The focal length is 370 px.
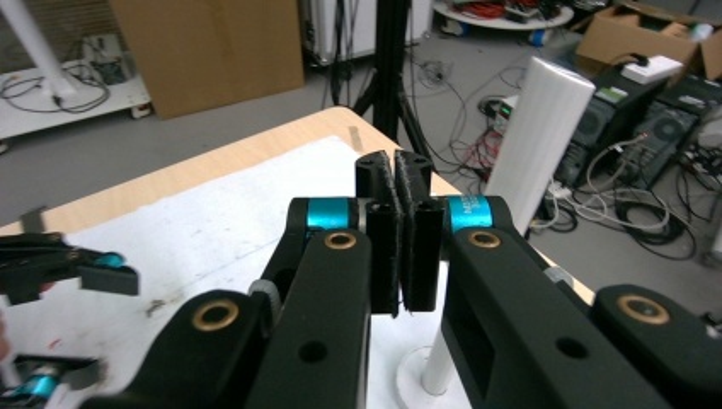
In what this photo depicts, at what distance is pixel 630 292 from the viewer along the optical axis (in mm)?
62

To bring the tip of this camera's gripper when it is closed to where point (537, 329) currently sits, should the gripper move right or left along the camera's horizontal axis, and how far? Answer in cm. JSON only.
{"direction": "right", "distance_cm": 1.7}

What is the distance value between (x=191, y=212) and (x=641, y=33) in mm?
2304

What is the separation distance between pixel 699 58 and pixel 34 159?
9.987 ft

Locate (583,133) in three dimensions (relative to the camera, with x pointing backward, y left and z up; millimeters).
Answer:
(-1318, -796, 252)

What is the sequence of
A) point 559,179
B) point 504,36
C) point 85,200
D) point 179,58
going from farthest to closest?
point 504,36, point 179,58, point 559,179, point 85,200

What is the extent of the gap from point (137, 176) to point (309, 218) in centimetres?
166.3

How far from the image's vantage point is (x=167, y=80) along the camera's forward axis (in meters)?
1.667

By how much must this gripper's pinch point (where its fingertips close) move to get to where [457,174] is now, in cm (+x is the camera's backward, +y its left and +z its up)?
(-142.2, -39.0, 12.8)

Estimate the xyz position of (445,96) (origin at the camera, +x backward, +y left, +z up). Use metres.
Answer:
(-2.007, -0.458, 0.585)

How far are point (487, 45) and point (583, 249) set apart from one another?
1776mm

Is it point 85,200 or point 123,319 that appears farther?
point 85,200

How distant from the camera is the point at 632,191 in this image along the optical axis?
140.7cm

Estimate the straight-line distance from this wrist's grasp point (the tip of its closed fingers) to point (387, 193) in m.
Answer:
0.014

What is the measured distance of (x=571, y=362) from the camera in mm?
48

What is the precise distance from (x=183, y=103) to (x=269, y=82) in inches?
17.12

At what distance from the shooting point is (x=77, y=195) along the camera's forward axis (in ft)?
4.611

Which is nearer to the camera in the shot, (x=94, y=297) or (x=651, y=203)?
(x=94, y=297)

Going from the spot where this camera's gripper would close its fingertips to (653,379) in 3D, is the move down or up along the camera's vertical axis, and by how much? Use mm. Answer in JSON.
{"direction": "down", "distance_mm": 18}

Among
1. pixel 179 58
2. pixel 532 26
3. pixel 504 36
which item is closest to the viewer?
pixel 179 58

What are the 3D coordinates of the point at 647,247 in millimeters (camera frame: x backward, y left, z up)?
(-1242, -971, -149)

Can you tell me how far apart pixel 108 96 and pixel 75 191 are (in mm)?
578

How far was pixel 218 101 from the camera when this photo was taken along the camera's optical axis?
72.74 inches

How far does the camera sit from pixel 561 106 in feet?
0.366

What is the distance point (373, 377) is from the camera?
0.967 feet

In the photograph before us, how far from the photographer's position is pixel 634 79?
1.304m

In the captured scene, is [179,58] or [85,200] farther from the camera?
[179,58]
